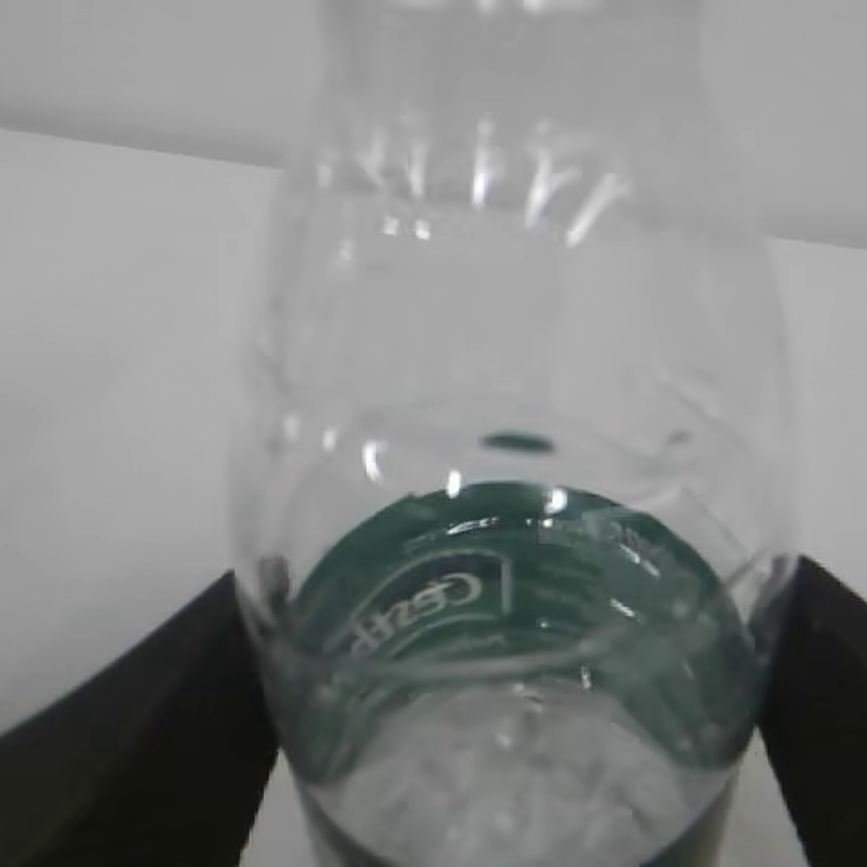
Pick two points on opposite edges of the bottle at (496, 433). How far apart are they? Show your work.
Physical span ≈ 17.2 cm
Edge pixels: (235, 433), (792, 433)
Span in pixels = 792 - 235 = 557 px
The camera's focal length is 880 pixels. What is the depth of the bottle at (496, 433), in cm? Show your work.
Distance from the camera = focal length × physical span / span in pixels = 880 × 17.2 / 557 = 27.2 cm
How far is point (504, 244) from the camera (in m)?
0.375
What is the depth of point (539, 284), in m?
0.351
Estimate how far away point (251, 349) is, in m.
0.314
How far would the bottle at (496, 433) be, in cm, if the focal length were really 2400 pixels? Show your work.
Distance from the camera = focal length × physical span / span in pixels = 2400 × 17.2 / 557 = 74.1 cm
